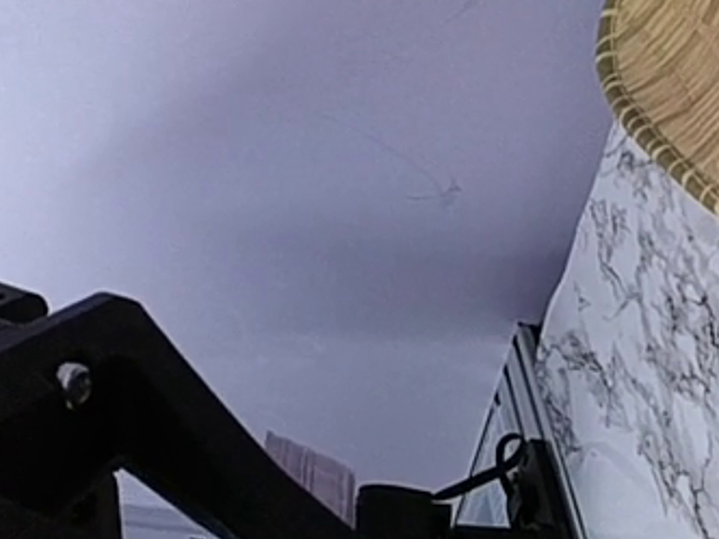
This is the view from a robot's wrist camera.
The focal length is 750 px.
From this vantage point, how far off is the point at 516,161? Answer: 52.3cm from the camera.
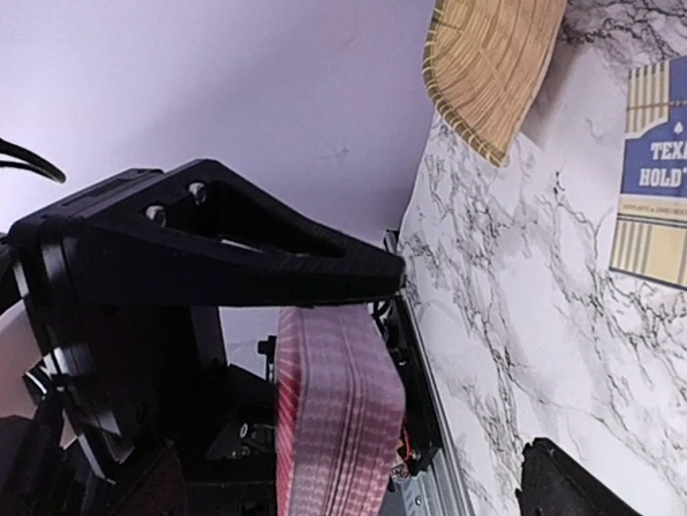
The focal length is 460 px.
From this vantage point, how far off is the point at 306,484? Answer: 9.1cm from the camera.
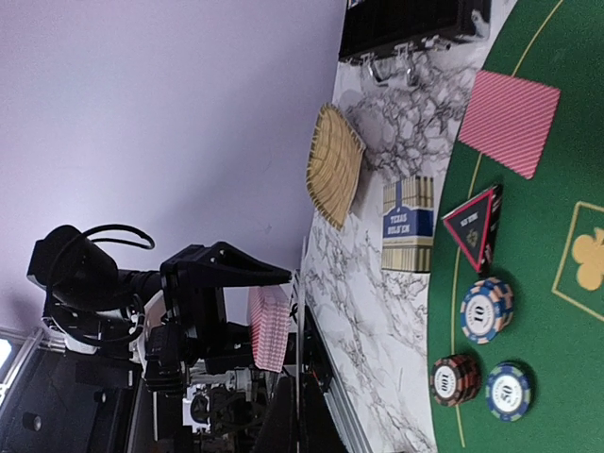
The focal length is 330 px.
From this vantage point, how far off is the point at 406,380? Answer: 29.5cm from the camera.
